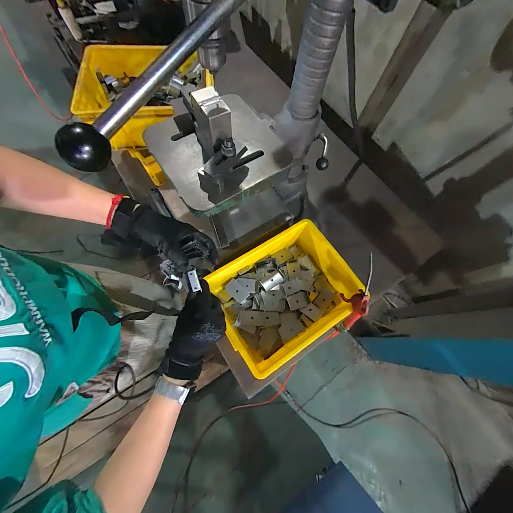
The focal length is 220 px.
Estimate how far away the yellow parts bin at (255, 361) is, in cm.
59.8
